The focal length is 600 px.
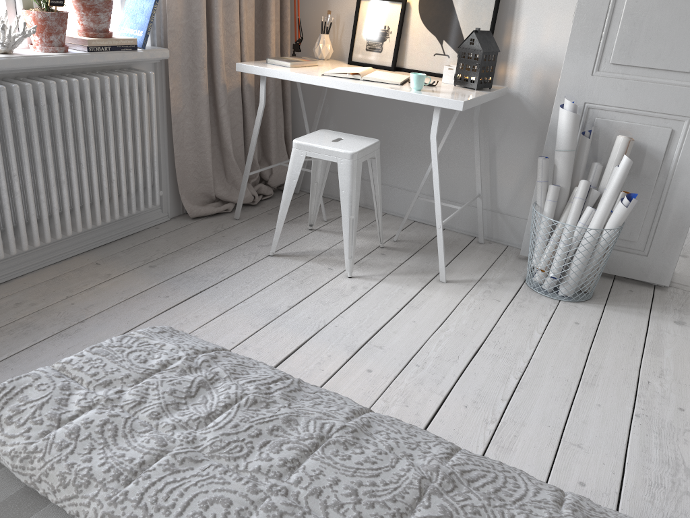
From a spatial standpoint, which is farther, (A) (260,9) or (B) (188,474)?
(A) (260,9)

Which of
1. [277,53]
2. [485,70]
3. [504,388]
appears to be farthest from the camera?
[277,53]

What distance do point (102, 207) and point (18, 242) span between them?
1.25ft

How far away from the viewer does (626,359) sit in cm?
216

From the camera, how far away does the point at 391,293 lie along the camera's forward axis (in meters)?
2.47

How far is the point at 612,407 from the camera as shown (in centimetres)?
189

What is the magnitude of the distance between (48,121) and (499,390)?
1.83 meters

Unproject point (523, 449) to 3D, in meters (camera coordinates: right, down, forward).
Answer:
(0.50, 0.54, 1.67)

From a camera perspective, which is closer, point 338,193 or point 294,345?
point 294,345

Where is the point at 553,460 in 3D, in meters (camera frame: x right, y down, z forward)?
(0.58, 0.57, 1.66)

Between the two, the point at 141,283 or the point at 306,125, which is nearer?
the point at 141,283

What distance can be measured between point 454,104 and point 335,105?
1.14m

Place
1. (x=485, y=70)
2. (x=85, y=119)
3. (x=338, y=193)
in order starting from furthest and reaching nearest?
1. (x=338, y=193)
2. (x=485, y=70)
3. (x=85, y=119)

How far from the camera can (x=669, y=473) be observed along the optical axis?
64.4 inches

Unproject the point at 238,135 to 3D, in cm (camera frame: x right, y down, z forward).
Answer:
(-55, -63, 308)

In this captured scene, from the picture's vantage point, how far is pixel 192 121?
2846mm

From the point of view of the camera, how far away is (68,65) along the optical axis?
2212mm

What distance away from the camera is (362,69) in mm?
2661

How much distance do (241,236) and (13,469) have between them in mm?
2196

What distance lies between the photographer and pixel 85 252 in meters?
2.57

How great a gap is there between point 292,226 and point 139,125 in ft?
2.92

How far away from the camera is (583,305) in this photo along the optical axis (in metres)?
2.53

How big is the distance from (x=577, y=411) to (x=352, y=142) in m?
1.39
